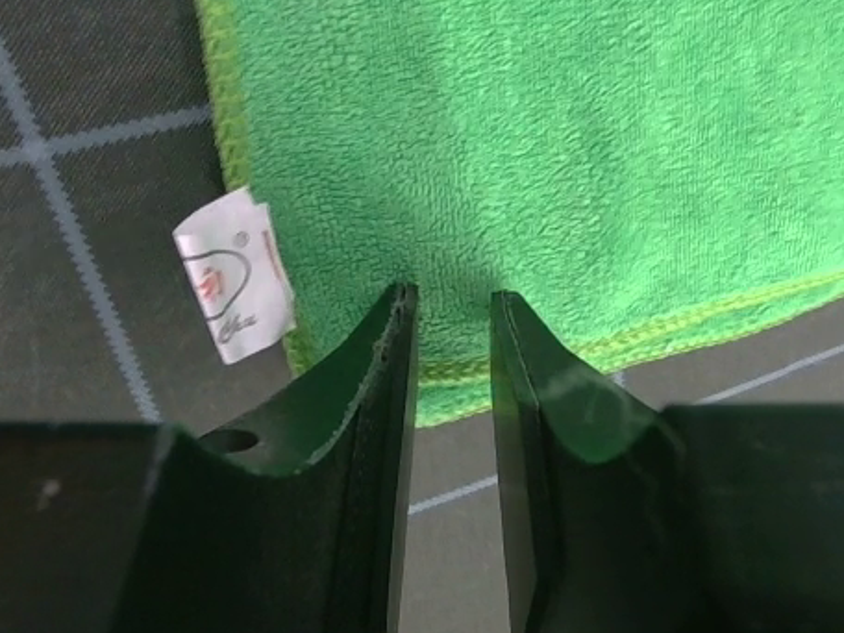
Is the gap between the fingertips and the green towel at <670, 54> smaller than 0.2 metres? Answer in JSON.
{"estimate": true}

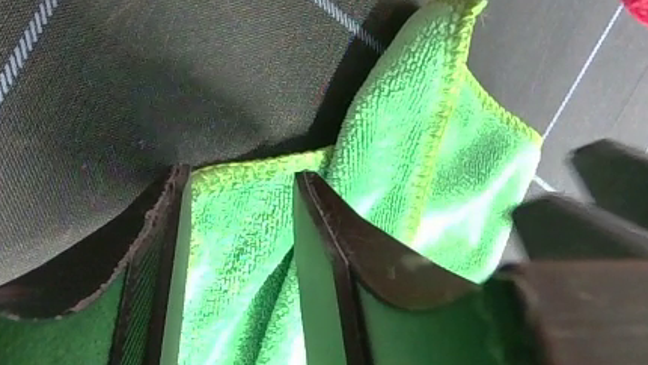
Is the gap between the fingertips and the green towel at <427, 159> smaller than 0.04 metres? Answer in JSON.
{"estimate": false}

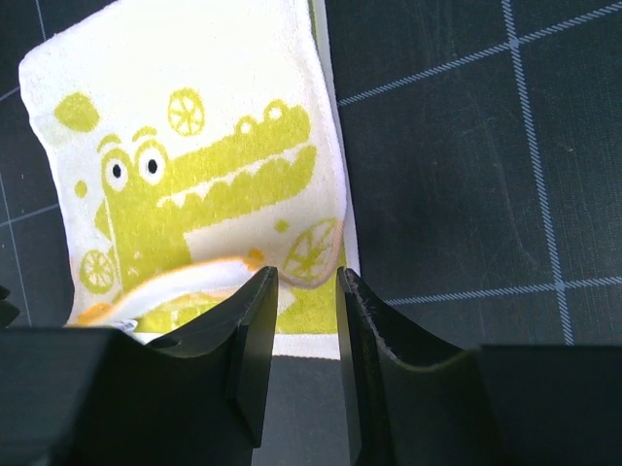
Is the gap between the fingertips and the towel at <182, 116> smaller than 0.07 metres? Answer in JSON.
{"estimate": false}

